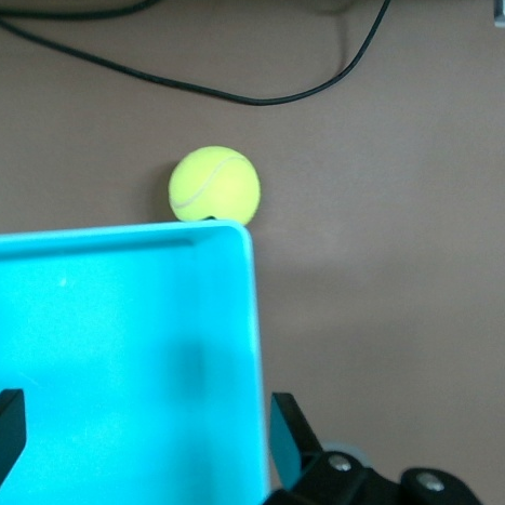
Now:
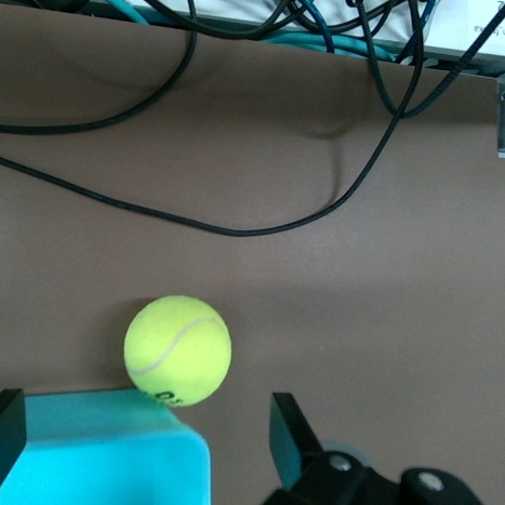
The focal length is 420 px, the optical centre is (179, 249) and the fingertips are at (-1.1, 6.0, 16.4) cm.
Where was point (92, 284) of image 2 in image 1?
[135, 150]
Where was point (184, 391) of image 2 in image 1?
[224, 214]
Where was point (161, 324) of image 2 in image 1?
[200, 162]
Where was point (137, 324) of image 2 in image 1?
[179, 167]
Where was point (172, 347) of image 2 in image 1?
[211, 177]
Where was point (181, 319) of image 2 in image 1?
[217, 157]
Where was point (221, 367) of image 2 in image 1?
[253, 197]
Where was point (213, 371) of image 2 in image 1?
[247, 199]
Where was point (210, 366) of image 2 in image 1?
[244, 193]
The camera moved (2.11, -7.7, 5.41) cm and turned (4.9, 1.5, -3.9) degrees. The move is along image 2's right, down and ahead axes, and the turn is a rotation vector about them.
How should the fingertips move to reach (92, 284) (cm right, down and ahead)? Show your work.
Match in image 1: (135, 150)
Lens distortion: small
Corrected for the turn = (135, 150) rotated by (-4.9, -1.5, 3.9) degrees = (130, 184)
Disparity in y = 184 - 284 = -100 px
Pixels from centre = 184 - 249 = -65 px
Depth = (focal length * move down - pixels from centre * move ahead) / disparity = (420 * (-7.7) - (-65) * 5.41) / (-100) = (-3234 - (-351.65)) / (-100) = -2882.35 / (-100) = 28.8 cm
Right of the camera = (x - centre x) * depth / focal length = (92 - 179) * 28.8 / 420 = -6.0 cm
Down from the camera = (y - centre y) * depth / focal length = (284 - 249) * 28.8 / 420 = 2.4 cm
From the fingertips = (right, down, depth) - fingertips = (-6.0, 2.4, 28.8) - (-1.1, 6.0, 16.4) = (-4.9, -3.6, 12.4) cm
Between the fingers? no
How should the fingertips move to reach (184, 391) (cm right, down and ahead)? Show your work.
Match in image 1: (224, 214)
Lens distortion: small
Corrected for the turn = (224, 214) rotated by (-4.9, -1.5, 3.9) degrees = (214, 253)
Disparity in y = 253 - 391 = -138 px
Pixels from centre = 253 - 249 = 4 px
Depth = (focal length * move down - pixels from centre * move ahead) / disparity = (420 * (-7.7) - 4 * 5.41) / (-138) = (-3234 - 21.64) / (-138) = -3255.64 / (-138) = 23.6 cm
Right of the camera = (x - centre x) * depth / focal length = (184 - 179) * 23.6 / 420 = 0.3 cm
Down from the camera = (y - centre y) * depth / focal length = (391 - 249) * 23.6 / 420 = 8.0 cm
From the fingertips = (right, down, depth) - fingertips = (0.3, 8.0, 23.6) - (-1.1, 6.0, 16.4) = (1.4, 2.0, 7.2) cm
Between the fingers? no
